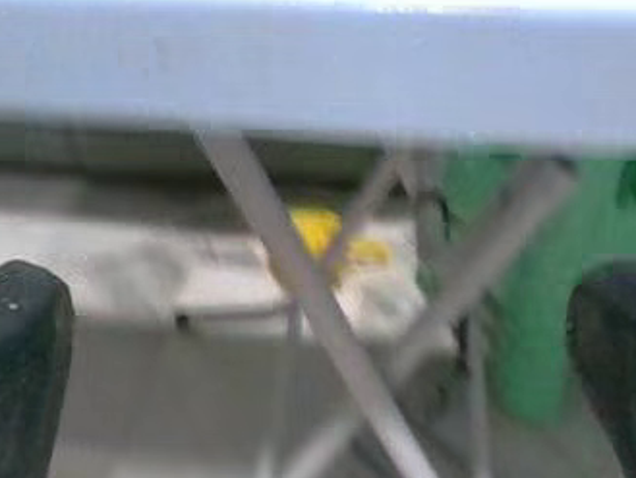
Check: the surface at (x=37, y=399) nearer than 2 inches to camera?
no
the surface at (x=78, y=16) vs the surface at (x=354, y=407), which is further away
the surface at (x=354, y=407)
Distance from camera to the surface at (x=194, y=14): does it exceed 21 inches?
no
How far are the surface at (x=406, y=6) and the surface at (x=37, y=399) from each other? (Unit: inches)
6.2 inches
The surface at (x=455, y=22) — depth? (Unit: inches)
8.3 inches
